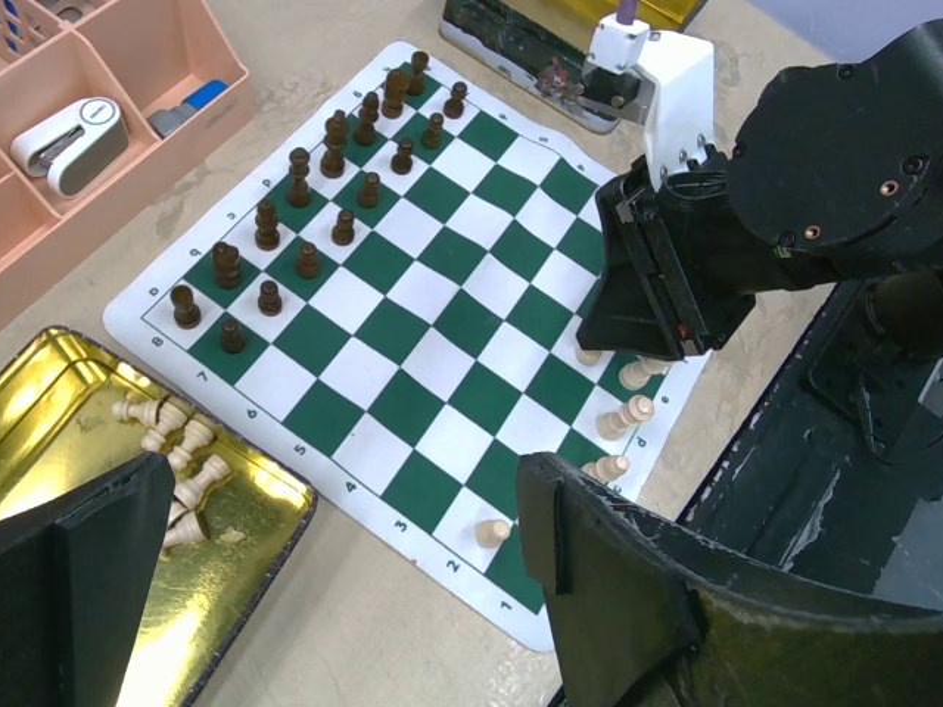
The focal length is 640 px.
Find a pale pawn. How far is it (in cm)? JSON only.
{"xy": [634, 413], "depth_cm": 36.7}
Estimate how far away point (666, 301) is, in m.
0.320
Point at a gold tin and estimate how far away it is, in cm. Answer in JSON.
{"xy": [34, 438], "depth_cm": 35.3}
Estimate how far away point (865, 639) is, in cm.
4.6
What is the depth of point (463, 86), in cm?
47.2
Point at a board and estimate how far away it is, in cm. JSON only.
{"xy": [408, 379], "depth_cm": 40.1}
